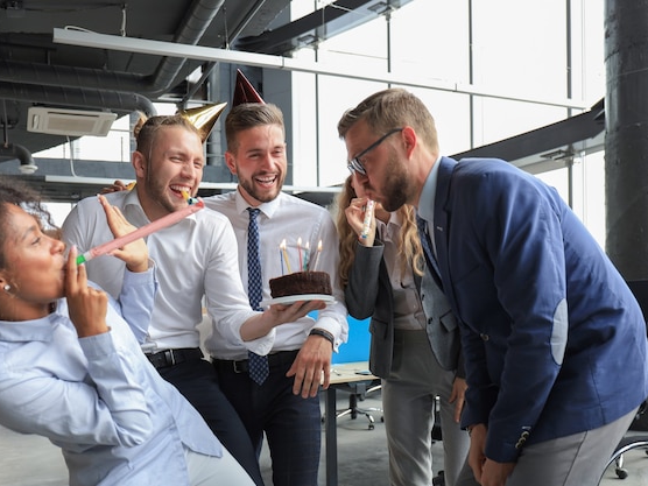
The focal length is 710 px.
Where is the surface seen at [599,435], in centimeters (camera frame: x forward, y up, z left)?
(158, -43, -61)

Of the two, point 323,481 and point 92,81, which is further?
point 92,81

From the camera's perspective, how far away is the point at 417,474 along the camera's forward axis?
103 inches

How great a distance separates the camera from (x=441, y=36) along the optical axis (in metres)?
11.7

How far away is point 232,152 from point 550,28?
8755mm

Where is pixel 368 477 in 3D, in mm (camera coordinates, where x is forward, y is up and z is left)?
(5001, -1646, -315)

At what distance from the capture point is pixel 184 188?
79.1 inches

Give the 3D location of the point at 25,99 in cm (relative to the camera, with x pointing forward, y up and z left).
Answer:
(1108, 223, 466)

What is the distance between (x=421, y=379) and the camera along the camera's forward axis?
2589 mm

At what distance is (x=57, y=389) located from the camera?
1322 millimetres

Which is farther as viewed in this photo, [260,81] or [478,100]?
[260,81]

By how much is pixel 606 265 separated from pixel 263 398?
3.33 feet

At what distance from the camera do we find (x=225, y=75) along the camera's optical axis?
1651cm

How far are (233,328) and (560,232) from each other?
912 mm

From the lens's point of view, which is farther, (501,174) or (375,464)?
(375,464)

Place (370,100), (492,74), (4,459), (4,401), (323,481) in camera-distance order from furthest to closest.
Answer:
(492,74) > (4,459) > (323,481) > (370,100) > (4,401)

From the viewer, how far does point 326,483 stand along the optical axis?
13.5 ft

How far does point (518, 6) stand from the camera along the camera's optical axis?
398 inches

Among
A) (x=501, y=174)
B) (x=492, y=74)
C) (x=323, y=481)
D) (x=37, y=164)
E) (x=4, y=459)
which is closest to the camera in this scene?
(x=501, y=174)

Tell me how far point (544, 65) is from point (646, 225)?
4.17m

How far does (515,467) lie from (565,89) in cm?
885

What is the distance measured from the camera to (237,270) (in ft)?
6.74

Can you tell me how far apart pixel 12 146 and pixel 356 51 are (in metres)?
6.72
